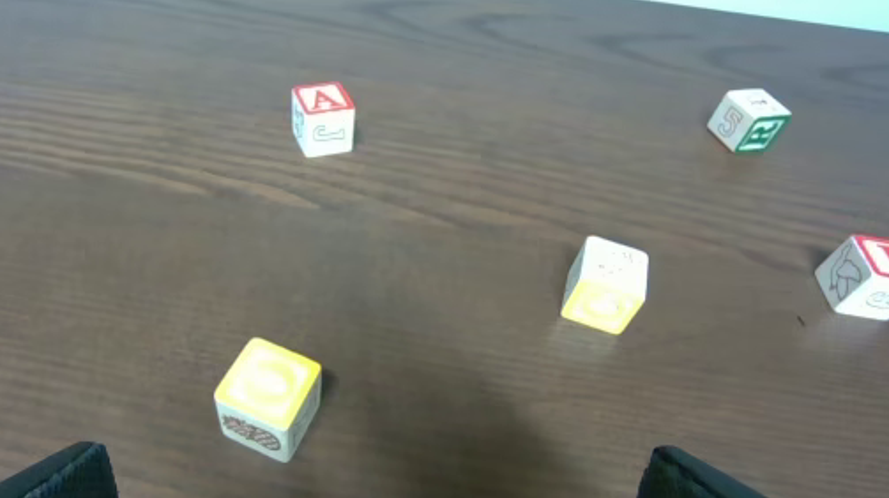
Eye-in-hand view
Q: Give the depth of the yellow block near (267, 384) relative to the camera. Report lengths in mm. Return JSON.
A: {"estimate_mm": 207}
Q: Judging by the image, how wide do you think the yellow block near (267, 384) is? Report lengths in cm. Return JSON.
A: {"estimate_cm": 2.9}
